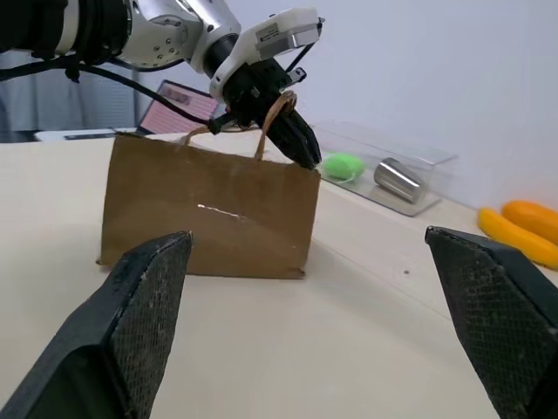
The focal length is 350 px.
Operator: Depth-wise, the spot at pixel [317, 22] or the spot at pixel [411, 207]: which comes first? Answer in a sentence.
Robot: Of the spot at pixel [317, 22] and the spot at pixel [411, 207], the camera is closer to the spot at pixel [317, 22].
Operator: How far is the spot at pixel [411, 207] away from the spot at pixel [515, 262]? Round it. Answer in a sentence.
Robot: The actual distance between the spot at pixel [411, 207] and the spot at pixel [515, 262] is close to 56 cm.
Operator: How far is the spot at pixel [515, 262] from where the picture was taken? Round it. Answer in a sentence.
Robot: The spot at pixel [515, 262] is at a depth of 7 cm.
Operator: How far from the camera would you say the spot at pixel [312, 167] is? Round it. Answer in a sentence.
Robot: The camera's distance to the spot at pixel [312, 167] comes out to 34 cm.
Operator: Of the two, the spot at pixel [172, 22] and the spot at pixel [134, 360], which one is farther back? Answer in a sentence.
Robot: Comparing the spot at pixel [172, 22] with the spot at pixel [134, 360], the object at greater depth is the spot at pixel [172, 22].
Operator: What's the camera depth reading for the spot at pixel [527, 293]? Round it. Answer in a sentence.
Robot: In camera coordinates, the spot at pixel [527, 293] has a depth of 6 cm.
